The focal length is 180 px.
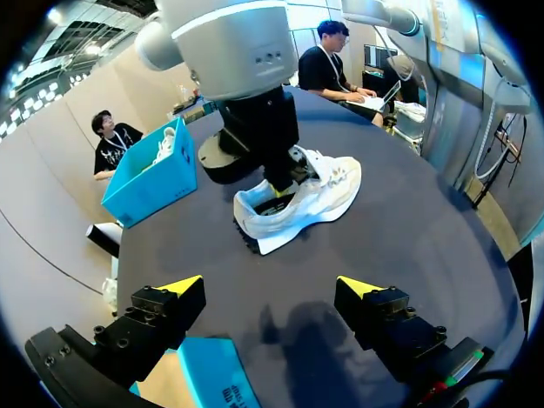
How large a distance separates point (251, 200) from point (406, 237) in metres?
0.314

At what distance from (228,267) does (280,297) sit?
119 mm

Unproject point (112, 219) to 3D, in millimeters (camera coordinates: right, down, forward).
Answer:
(-2002, 177, 1664)

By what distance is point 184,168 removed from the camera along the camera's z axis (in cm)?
46.3

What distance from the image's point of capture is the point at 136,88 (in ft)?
5.195

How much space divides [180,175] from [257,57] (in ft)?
1.410

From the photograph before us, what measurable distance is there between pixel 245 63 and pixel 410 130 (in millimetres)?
1790

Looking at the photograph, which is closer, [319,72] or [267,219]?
[267,219]

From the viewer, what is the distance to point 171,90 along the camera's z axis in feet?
5.847

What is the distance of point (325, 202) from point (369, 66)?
280.9 cm

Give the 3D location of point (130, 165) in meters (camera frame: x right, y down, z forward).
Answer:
(-0.626, -0.175, 0.624)

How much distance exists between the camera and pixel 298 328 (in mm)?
242

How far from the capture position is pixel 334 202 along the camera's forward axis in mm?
329

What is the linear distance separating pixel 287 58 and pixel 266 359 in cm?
37.9

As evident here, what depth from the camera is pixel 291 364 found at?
0.667 feet

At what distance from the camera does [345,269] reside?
288 mm

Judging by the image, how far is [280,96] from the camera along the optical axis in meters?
0.157

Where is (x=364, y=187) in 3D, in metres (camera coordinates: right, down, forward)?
(0.213, -0.039, 0.388)

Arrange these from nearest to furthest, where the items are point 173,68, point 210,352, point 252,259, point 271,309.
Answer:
point 210,352
point 271,309
point 252,259
point 173,68

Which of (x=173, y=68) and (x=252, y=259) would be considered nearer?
(x=252, y=259)

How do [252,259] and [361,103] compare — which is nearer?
[252,259]

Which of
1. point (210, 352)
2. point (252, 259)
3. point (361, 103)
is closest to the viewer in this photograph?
point (210, 352)

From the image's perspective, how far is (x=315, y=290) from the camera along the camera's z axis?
0.277 m
